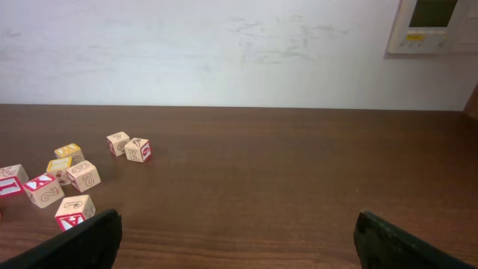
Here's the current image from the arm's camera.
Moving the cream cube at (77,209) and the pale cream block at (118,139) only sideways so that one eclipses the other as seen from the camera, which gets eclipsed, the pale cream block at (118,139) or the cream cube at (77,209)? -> the pale cream block
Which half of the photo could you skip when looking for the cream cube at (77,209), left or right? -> right
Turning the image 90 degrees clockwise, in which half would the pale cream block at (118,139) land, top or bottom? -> top
